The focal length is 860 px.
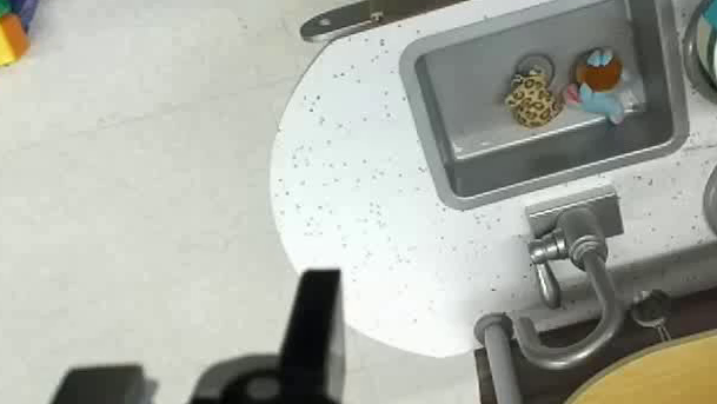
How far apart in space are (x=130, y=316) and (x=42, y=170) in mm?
336

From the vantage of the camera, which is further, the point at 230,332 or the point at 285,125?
the point at 230,332

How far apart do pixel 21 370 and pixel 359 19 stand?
49.73 inches

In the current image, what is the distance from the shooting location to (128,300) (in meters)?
1.716

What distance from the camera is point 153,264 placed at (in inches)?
65.82

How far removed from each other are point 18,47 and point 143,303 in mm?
593

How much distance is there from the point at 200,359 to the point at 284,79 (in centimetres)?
63.6

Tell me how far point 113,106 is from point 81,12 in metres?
0.166

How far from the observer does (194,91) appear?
149.7 cm

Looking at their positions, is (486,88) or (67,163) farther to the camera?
(67,163)

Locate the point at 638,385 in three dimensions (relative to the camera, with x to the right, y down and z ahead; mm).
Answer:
(213, 140, 641)

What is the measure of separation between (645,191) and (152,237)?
1039 millimetres

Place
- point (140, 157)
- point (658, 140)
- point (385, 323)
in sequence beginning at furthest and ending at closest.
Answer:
point (140, 157)
point (385, 323)
point (658, 140)

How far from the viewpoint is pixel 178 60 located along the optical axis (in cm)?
147.2

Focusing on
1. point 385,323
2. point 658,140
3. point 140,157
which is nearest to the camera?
point 658,140

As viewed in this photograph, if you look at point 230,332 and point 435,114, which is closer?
point 435,114

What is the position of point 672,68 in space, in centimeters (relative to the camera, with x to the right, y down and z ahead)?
(29.4, -12.5, 78.4)

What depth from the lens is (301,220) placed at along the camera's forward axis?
35.74 inches

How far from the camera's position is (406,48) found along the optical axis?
2.645ft

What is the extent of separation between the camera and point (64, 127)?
154.0 cm

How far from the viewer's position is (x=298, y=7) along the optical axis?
4.650 ft

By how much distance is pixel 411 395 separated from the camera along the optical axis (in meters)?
1.806

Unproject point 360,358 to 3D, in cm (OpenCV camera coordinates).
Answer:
(0.7, 31.8, 175.8)
